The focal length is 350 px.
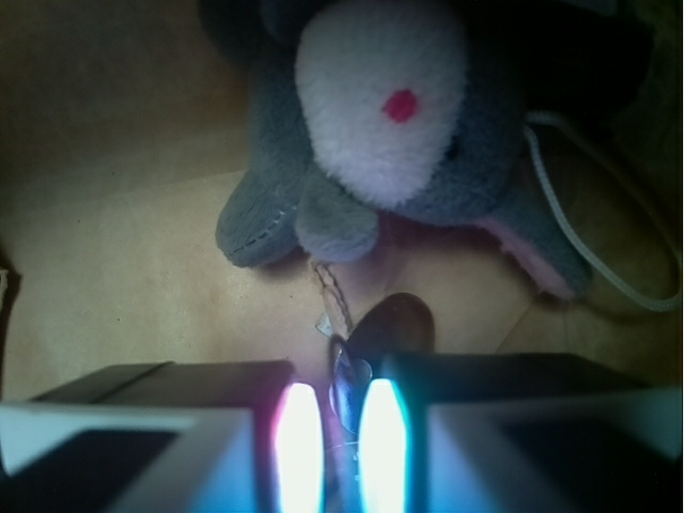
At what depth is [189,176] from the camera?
9.7 cm

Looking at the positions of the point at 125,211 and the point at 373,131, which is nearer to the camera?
the point at 373,131

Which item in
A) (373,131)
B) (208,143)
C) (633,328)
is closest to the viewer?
(373,131)

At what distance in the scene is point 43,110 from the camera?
90 mm

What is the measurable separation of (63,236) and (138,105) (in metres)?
0.043

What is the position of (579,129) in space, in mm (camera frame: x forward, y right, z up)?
(60, 46, 24)

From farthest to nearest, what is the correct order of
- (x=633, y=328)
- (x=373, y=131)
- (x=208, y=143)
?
(x=208, y=143), (x=633, y=328), (x=373, y=131)

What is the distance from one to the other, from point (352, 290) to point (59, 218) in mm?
87

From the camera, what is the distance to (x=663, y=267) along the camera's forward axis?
64 millimetres

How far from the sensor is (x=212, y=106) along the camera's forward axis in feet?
0.303

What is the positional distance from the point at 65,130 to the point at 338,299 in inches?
3.52

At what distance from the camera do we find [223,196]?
0.314ft

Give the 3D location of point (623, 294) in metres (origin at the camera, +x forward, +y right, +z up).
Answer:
(0.072, 0.065, -0.007)

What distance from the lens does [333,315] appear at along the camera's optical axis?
0.291ft

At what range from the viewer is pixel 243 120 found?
0.310ft

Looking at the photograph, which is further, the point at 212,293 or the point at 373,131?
the point at 212,293

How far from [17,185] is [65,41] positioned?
49 mm

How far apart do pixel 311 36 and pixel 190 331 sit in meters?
0.073

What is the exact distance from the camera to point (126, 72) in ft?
0.278

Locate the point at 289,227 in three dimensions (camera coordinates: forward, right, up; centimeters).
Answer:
(7.2, -0.7, 0.7)

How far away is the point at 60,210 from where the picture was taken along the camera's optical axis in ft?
0.322

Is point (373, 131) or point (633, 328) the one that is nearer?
point (373, 131)
